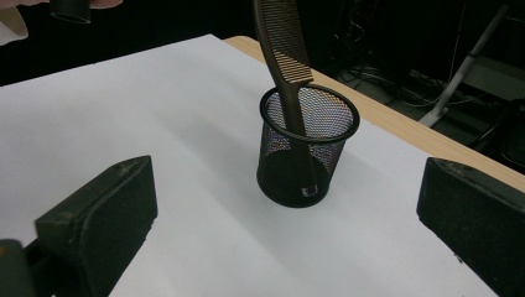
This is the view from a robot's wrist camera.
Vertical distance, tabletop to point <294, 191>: 24 mm
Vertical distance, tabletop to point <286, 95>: 99 mm
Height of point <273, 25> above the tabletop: 148 mm
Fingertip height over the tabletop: 156 mm
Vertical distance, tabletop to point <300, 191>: 25 mm
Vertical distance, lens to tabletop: 237 mm
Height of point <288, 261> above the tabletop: 0 mm
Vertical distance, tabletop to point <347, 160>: 0 mm
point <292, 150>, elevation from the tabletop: 80 mm
